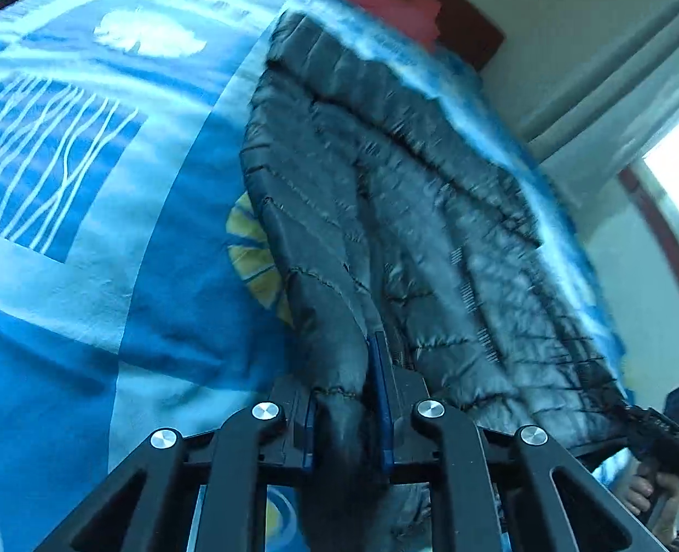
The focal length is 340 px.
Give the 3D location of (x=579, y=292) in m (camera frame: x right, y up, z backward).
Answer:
(0.579, -0.044, -0.667)

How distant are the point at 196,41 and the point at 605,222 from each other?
1195 millimetres

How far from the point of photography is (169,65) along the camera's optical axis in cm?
26.3

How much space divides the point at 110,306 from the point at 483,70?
213.8 centimetres

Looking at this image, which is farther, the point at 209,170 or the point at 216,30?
the point at 216,30

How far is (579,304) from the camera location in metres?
0.623

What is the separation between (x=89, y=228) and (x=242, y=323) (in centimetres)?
11.0

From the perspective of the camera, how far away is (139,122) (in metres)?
0.213

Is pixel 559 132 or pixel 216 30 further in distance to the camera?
pixel 559 132

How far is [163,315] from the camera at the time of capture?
0.523 feet

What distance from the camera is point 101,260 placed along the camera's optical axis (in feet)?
0.503

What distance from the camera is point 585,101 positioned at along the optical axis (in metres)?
0.839

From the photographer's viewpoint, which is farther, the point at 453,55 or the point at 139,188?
the point at 453,55

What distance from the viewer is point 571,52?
1.009 m

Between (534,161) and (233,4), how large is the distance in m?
1.196

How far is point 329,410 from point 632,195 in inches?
47.95

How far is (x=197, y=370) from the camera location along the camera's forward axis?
15.3cm

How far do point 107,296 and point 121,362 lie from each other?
3.7cm

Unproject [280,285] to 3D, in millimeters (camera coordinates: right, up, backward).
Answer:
(-36, -6, -201)

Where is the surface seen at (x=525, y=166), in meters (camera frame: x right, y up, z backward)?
(0.644, 0.378, -0.998)

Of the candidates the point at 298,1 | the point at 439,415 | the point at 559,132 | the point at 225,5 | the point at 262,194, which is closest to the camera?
the point at 439,415

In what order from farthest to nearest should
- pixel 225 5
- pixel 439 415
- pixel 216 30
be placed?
pixel 225 5 → pixel 216 30 → pixel 439 415

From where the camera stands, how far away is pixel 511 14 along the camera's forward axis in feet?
4.430
